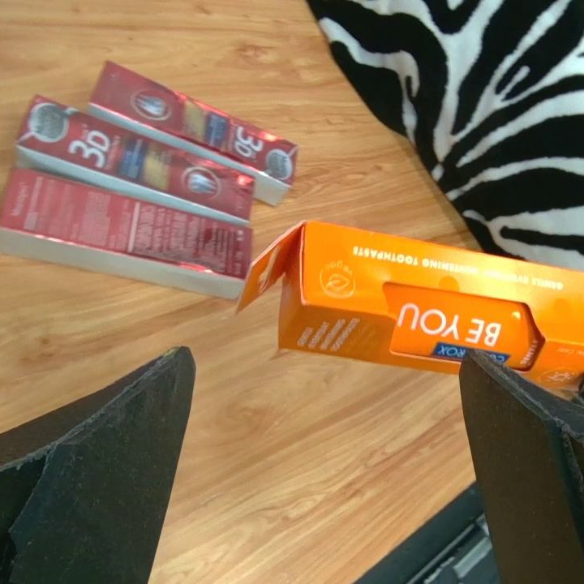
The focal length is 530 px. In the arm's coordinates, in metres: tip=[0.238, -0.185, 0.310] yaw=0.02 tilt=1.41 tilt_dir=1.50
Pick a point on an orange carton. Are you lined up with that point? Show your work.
Orange carton: at (396, 301)
Going straight down, the gripper lands at: (133, 500)
Error right in the image ~ 0.036 m
Error up in the image ~ 0.037 m
Image right, in the arm's axes = (cos(yaw), sin(yaw)) = (cos(0.02), sin(0.02)) = (1.000, 0.020)
Image up, in the arm's axes = (-sin(yaw), cos(yaw)) = (-0.020, 1.000)
Move = error right * image right + error up * image up = 0.036 * (1.000, 0.020) + 0.037 * (-0.020, 1.000) = (0.035, 0.038) m
Goal = tip + move = (0.238, -0.185) + (0.035, 0.038) = (0.273, -0.147) m
Length of the move = sqrt(0.035**2 + 0.038**2) = 0.052 m
Lined up (within 0.02 m)? 0.052 >= 0.02, so no
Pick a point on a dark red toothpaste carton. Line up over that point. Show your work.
Dark red toothpaste carton: at (71, 224)
Going straight down, the gripper lands at: (133, 500)
Error right in the image ~ -0.087 m
Error up in the image ~ 0.186 m
Image right, in the arm's axes = (cos(yaw), sin(yaw)) = (cos(0.02), sin(0.02)) = (1.000, 0.020)
Image up, in the arm's axes = (-sin(yaw), cos(yaw)) = (-0.020, 1.000)
Move = error right * image right + error up * image up = -0.087 * (1.000, 0.020) + 0.186 * (-0.020, 1.000) = (-0.091, 0.184) m
Goal = tip + move = (0.238, -0.185) + (-0.091, 0.184) = (0.147, -0.001) m
Length of the move = sqrt((-0.091)**2 + 0.184**2) = 0.205 m
Lined up to begin with (within 0.02 m)? 0.205 >= 0.02, so no
